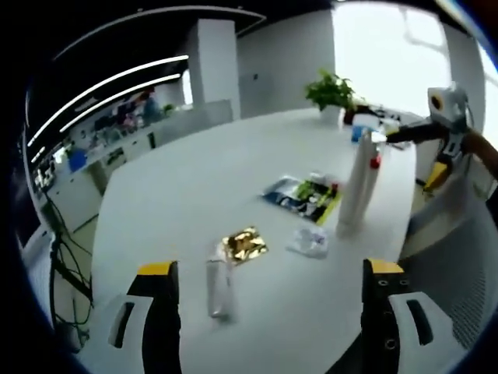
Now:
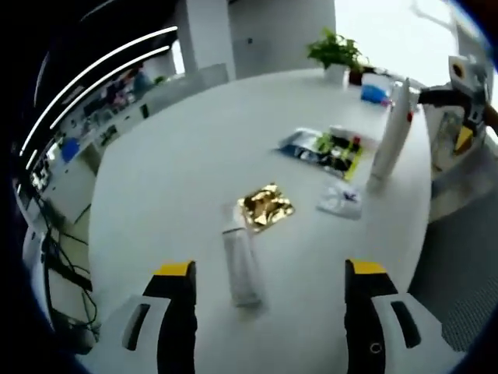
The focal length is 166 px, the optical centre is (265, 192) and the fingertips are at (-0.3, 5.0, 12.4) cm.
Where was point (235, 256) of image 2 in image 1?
[215, 281]
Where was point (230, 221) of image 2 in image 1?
[213, 255]
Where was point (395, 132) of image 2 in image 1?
[358, 181]
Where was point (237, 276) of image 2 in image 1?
[214, 296]
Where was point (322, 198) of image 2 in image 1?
[293, 240]
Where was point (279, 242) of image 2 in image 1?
[252, 274]
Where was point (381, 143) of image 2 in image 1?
[346, 192]
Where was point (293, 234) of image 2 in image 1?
[265, 269]
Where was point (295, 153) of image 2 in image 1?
[277, 199]
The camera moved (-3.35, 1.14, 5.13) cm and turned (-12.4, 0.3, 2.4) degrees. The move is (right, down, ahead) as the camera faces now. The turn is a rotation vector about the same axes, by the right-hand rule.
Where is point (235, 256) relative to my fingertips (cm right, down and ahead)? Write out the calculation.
Match in image 1: (215, 281)
Lens distortion: too large to triangulate
Estimated depth ≈ 15.3 cm
Right of the camera ≈ -2.9 cm
Down from the camera ≈ 6.4 cm
From the fingertips = (right, down, depth) - fingertips = (-2.9, 6.4, 15.3) - (-0.3, 5.0, 12.4) = (-2.6, 1.4, 2.9) cm
Between the fingers? no
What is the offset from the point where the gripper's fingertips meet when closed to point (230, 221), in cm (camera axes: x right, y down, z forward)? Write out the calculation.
Match in image 1: (213, 255)
Lens distortion: too large to triangulate
Estimated depth ≈ 18.4 cm
Right of the camera ≈ -3.9 cm
Down from the camera ≈ 3.4 cm
From the fingertips = (right, down, depth) - fingertips = (-3.9, 3.4, 18.4) - (-0.3, 5.0, 12.4) = (-3.6, -1.6, 6.0) cm
Between the fingers? no
